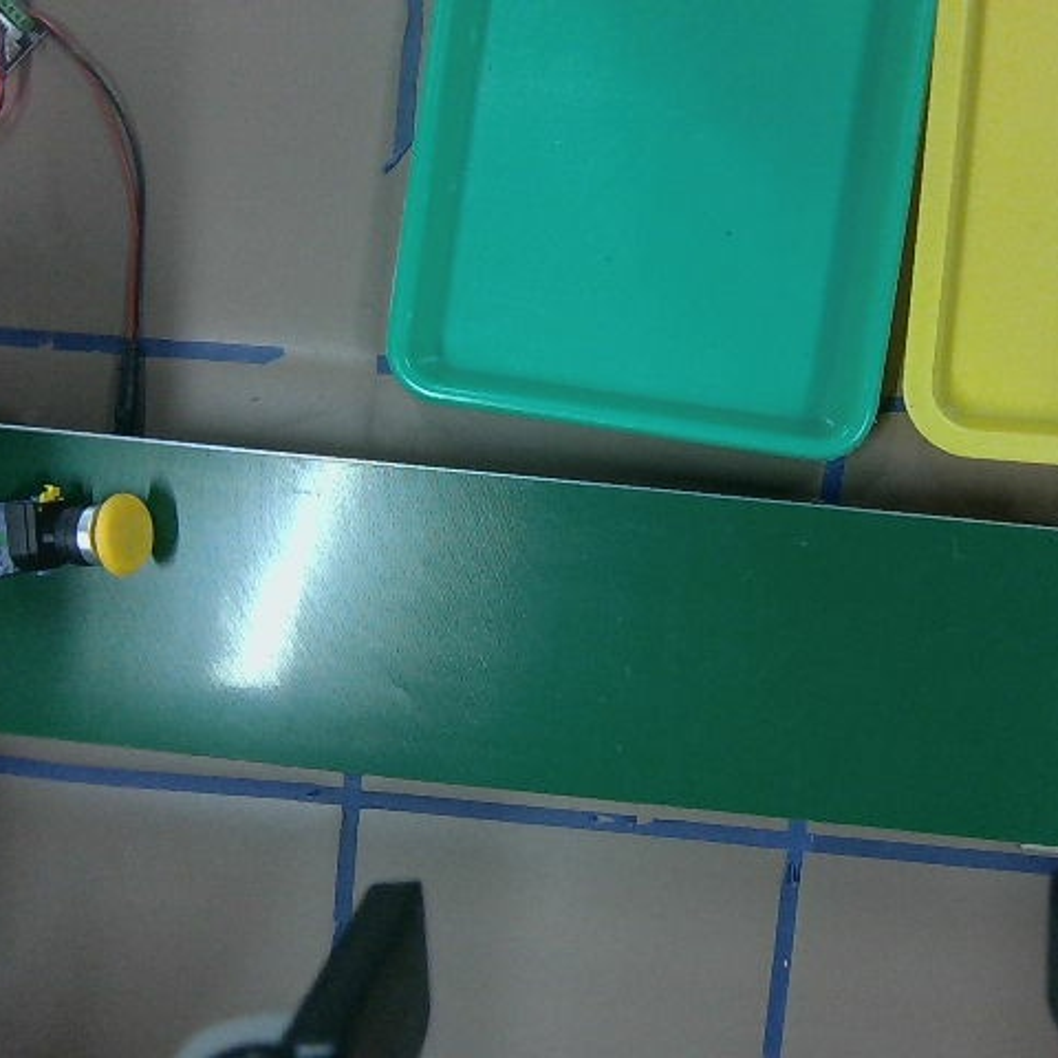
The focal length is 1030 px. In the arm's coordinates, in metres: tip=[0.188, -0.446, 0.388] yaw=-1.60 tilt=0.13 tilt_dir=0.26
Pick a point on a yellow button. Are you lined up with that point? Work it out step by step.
Yellow button: pixel (124, 530)
Going straight down, the gripper lands at: (709, 660)
Offset right in the picture ≈ -0.271 m
Offset up in the picture ≈ 0.067 m
Picture right, in the arm's axes = (cos(yaw), sin(yaw)) = (cos(-1.60), sin(-1.60)) = (-0.029, -1.000)
Picture up, in the arm's axes = (-sin(yaw), cos(yaw)) = (1.000, -0.029)
Move = offset right · picture right + offset up · picture up = -0.271 · (-0.029, -1.000) + 0.067 · (1.000, -0.029) = (0.075, 0.269) m
Goal = tip + move = (0.188, -0.446) + (0.075, 0.269) = (0.263, -0.177) m
Distance to move = √(0.075² + 0.269²) = 0.279 m
Lined up (within 0.02 m)? 0.279 ≥ 0.02, so no
